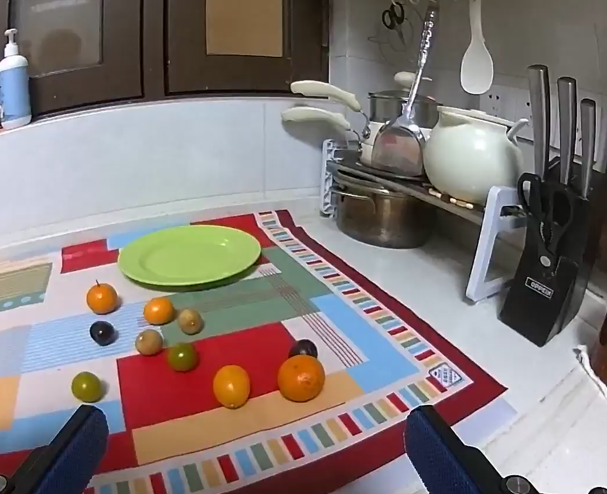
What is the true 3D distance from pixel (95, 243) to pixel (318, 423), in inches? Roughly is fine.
19 inches
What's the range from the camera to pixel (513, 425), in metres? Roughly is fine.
0.27 metres
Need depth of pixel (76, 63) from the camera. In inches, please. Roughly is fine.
20 inches
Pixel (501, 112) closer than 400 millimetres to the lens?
No
